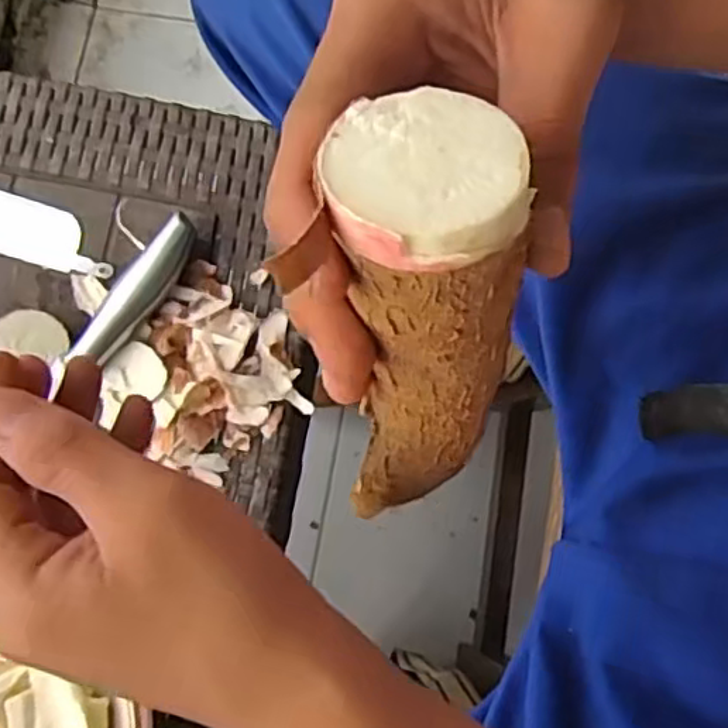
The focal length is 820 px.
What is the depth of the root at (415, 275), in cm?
21.3
